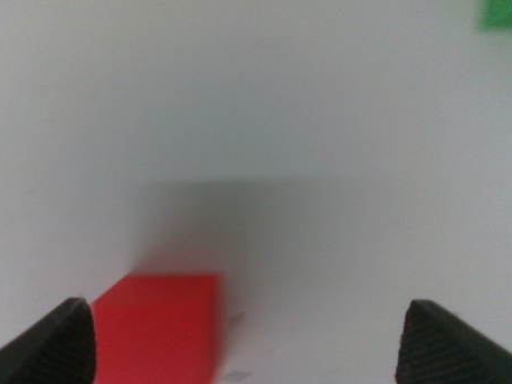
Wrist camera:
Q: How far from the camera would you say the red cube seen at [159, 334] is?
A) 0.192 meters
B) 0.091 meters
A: A)
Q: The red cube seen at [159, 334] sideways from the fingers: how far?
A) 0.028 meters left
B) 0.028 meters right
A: A)
